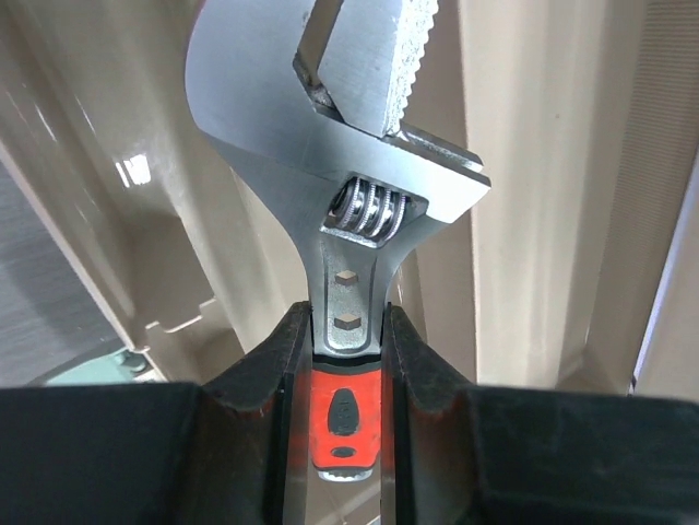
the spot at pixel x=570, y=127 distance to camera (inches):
9.2
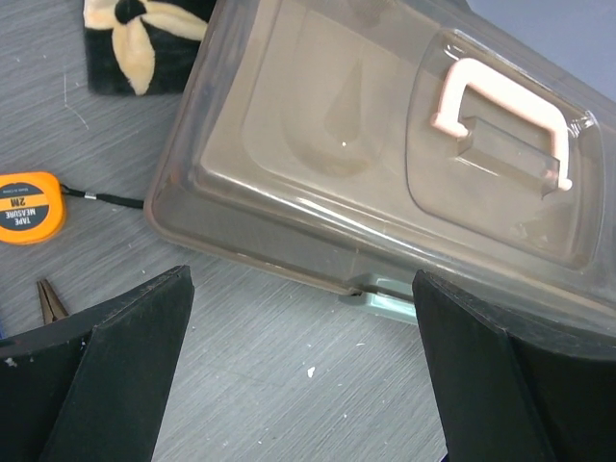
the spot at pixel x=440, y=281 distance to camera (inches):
5.1
